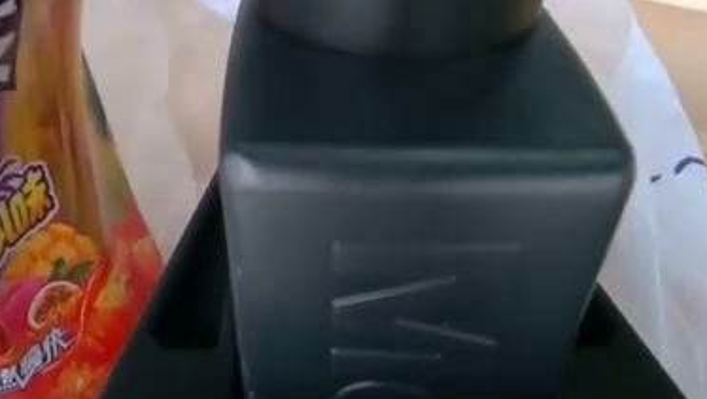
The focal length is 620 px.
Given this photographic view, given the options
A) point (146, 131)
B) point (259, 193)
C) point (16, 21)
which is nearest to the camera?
point (259, 193)

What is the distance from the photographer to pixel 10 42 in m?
0.101

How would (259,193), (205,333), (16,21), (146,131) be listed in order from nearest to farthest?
1. (259,193)
2. (205,333)
3. (16,21)
4. (146,131)

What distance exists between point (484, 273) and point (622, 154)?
0.050 ft

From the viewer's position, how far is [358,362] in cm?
6.3

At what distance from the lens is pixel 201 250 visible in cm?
9.1

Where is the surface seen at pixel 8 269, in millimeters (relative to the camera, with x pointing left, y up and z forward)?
(74, -15, 128)

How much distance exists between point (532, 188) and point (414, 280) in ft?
0.044

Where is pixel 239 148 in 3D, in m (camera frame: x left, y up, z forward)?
(0.009, 0.004, 0.049)

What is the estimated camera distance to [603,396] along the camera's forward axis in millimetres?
75

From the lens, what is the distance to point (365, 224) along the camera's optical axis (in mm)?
52

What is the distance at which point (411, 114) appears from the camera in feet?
0.175

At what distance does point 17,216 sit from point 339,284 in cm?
9.6

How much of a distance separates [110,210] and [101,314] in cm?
2.7

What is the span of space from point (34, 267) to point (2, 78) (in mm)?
48

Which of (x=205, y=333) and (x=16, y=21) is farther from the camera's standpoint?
(x=16, y=21)

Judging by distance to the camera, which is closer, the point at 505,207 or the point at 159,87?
the point at 505,207

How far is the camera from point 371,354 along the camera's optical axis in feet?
0.205

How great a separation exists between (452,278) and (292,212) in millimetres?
16

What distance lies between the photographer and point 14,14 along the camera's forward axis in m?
0.099

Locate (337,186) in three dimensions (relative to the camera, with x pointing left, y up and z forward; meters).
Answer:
(0.001, 0.001, 0.049)

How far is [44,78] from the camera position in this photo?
0.373 ft
